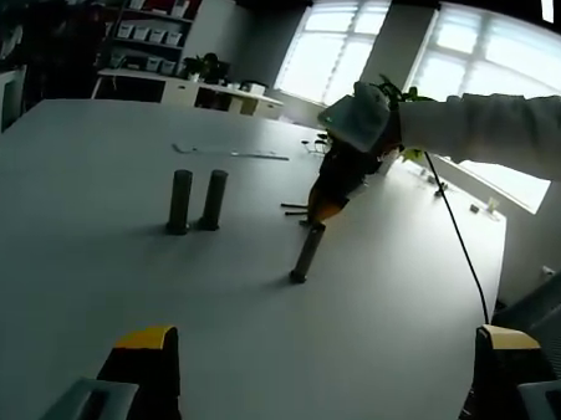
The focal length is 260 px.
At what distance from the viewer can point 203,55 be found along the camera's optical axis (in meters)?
4.558

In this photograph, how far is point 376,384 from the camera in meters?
0.161

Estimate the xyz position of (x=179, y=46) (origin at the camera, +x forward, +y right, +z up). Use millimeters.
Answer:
(4133, -2072, 3122)

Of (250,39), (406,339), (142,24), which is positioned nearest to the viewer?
(406,339)

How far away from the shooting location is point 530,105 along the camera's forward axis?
18.7 cm

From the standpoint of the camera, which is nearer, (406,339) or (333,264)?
(406,339)

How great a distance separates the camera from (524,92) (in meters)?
1.429

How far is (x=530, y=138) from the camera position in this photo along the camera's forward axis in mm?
194

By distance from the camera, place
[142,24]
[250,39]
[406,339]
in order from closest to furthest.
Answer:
[406,339], [142,24], [250,39]

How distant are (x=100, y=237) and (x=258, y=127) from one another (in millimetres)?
833

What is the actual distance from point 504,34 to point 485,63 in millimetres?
459

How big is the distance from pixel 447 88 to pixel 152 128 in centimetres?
264.8

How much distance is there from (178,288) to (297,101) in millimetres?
3912

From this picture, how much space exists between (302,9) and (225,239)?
4.914 metres

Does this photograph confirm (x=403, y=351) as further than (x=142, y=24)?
No

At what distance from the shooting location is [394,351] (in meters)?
0.196

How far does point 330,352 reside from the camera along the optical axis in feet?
0.607

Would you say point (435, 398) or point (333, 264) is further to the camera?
point (333, 264)

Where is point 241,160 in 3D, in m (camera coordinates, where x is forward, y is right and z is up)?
(0.547, -0.083, 0.103)

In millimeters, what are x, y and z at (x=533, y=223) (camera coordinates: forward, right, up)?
(1459, 2106, -96)

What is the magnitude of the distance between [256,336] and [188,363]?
58mm

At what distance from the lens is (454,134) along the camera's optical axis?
0.854 feet

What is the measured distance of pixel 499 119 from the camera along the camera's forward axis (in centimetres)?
21.6
